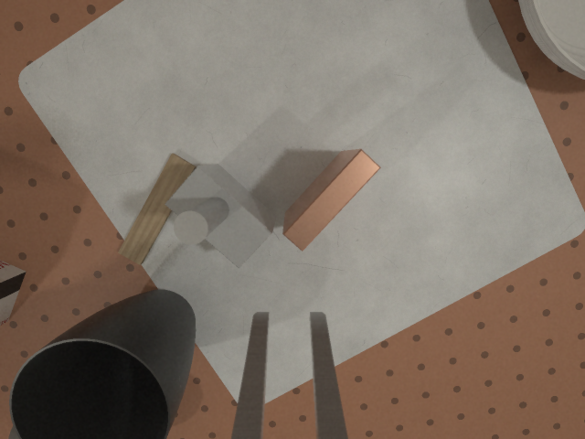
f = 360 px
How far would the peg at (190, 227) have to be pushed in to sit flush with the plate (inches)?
2.3
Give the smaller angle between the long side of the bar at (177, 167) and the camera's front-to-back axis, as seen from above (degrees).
32
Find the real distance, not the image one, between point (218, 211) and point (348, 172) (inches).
3.0
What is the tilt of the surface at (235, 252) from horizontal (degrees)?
0
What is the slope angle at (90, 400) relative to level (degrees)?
83
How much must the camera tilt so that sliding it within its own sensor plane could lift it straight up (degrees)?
80
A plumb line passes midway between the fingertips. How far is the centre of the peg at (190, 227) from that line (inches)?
2.1
